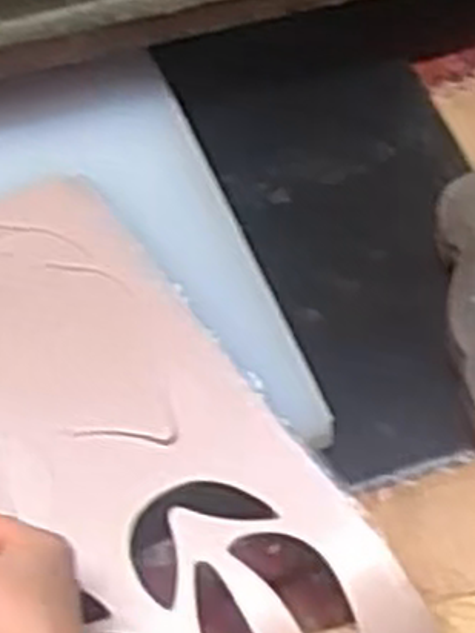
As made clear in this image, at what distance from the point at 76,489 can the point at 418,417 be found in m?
0.189

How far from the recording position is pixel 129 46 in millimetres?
751

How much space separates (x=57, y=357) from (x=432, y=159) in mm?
283

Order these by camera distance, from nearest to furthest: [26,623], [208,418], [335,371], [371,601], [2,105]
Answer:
[26,623] → [371,601] → [208,418] → [335,371] → [2,105]

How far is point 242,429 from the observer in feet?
1.929

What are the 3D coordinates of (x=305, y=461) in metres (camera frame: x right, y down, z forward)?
(0.033, 0.071, 0.571)

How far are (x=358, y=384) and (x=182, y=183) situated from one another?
169 mm

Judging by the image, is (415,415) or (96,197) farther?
(96,197)

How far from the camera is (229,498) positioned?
1.839 feet

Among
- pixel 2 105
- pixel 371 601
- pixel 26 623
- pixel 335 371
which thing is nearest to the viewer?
pixel 26 623

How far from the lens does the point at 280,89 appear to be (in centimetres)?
81.1

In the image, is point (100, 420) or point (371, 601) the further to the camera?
point (100, 420)

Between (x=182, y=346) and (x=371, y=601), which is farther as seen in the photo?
(x=182, y=346)

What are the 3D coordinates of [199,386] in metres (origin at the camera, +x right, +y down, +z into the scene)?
(-0.020, 0.036, 0.612)

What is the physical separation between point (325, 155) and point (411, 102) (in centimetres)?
7.3

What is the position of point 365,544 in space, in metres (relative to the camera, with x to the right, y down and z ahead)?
(0.058, 0.105, 0.533)

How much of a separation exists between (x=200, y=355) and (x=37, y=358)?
86 mm

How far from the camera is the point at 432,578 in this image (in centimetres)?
56.9

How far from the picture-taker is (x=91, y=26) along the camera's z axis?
0.737m

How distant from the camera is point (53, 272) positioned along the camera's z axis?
0.677m

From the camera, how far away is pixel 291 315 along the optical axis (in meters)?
0.678

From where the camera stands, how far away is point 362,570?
0.529 meters

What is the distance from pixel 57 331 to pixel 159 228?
94mm
